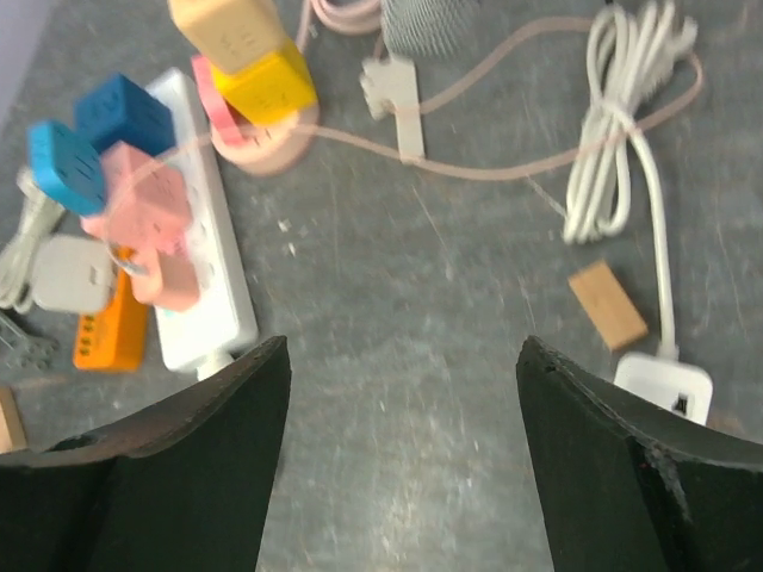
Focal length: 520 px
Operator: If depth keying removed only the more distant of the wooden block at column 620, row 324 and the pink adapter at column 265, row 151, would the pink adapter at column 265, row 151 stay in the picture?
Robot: no
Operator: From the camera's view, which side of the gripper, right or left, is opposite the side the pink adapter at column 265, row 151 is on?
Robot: right
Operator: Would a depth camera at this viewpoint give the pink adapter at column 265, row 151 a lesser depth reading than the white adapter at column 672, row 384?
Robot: no
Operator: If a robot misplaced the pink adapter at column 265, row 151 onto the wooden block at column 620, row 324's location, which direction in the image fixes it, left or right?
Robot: left
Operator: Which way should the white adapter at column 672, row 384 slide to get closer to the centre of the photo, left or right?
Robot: left
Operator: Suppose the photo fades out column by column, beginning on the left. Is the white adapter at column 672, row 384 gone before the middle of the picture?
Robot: no
